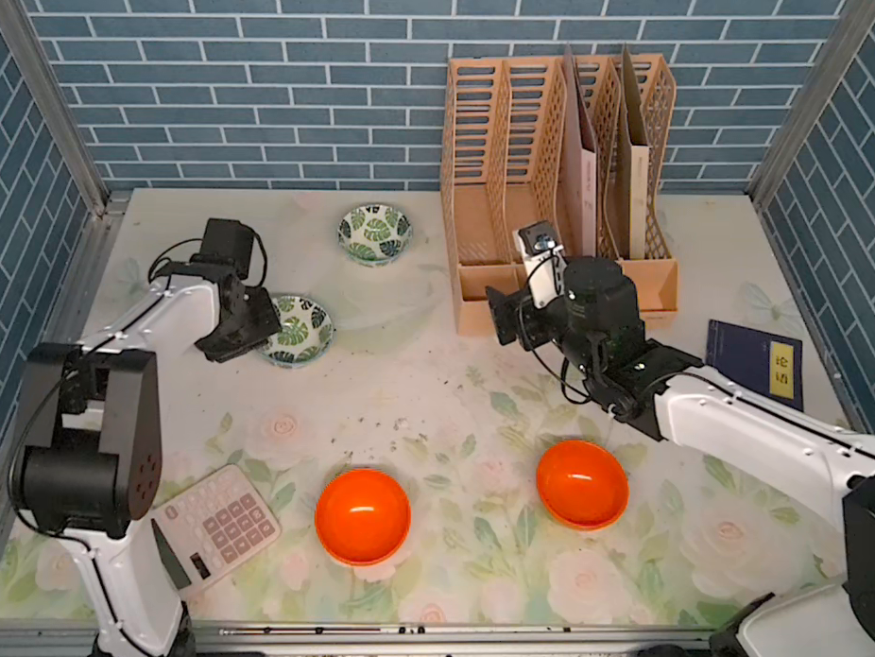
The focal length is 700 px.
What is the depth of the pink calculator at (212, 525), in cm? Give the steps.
Edge pixels: (189, 490), (234, 560)
Real size: about 10.5 cm
Apparent size = sqrt((234 - 189)^2 + (560 - 490)^2) = 83 px
Depth = focal length * real size / apparent size = 700 * 10.5 / 83 = 88.6 cm
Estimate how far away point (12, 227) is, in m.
1.01
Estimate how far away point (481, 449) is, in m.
0.94
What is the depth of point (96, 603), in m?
0.58
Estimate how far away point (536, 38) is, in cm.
102.4
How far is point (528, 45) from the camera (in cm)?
104.3
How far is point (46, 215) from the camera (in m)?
1.11
